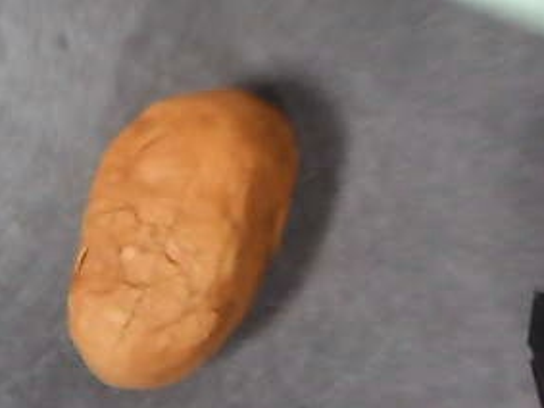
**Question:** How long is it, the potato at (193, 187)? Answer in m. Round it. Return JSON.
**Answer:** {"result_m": 0.09}

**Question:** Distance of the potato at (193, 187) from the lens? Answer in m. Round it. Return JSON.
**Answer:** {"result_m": 0.24}

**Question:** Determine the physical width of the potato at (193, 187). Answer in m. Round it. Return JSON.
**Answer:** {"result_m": 0.05}

